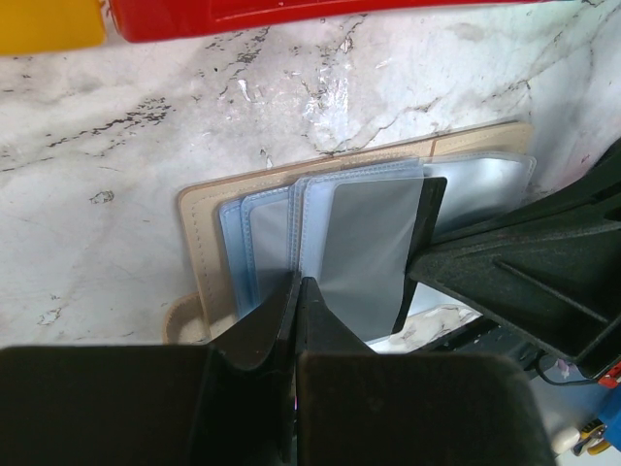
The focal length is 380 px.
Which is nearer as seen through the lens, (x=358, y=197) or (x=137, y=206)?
(x=137, y=206)

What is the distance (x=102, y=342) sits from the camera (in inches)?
5.19

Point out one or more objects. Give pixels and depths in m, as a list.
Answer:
- red bin (292, 15): 0.074 m
- card holder (195, 252): 0.130 m
- pocket (263, 234): 0.138 m

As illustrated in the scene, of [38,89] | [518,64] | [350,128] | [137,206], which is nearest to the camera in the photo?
[38,89]

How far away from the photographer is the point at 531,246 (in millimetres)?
155

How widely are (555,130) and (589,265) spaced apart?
3.22 inches

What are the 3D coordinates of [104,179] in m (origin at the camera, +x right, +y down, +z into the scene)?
(-0.059, -0.016, 0.106)

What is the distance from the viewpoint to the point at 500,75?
0.159 m

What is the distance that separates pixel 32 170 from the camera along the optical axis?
9.6 centimetres

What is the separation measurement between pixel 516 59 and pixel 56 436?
19.0 centimetres

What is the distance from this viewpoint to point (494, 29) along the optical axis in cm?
14.5

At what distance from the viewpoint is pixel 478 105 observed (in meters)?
0.161

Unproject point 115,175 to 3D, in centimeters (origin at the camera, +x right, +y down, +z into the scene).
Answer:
(-5.6, -1.8, 10.7)

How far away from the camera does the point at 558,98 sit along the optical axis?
185mm

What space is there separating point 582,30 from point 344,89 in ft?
0.412

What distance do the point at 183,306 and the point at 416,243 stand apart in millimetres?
101

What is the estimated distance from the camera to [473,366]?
3.2cm

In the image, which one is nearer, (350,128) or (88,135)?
(88,135)
